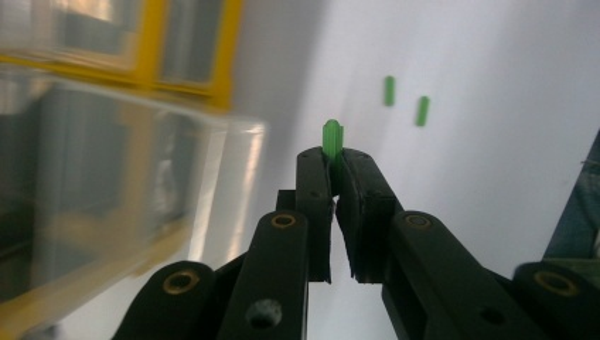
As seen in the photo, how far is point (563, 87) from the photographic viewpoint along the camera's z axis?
24.6 centimetres

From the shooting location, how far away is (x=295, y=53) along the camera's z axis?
292 mm

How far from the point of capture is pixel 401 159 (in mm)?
284

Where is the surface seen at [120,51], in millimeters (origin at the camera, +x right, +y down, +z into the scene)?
(-110, -73, 187)

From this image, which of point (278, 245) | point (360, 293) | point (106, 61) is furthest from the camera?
point (360, 293)

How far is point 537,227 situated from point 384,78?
18.7 centimetres

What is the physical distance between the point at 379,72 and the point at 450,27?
67 mm

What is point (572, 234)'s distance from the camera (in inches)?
10.30

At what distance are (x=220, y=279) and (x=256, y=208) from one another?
0.26 m

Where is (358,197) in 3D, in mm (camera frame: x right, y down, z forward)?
(16, 7, 83)

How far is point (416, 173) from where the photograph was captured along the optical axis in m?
0.28

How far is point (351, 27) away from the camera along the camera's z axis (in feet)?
0.91

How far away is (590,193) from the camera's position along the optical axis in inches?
9.97

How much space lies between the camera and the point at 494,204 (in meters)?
0.27

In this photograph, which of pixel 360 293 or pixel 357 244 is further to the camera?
pixel 360 293

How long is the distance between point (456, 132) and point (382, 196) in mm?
226

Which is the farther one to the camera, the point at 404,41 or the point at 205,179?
the point at 205,179
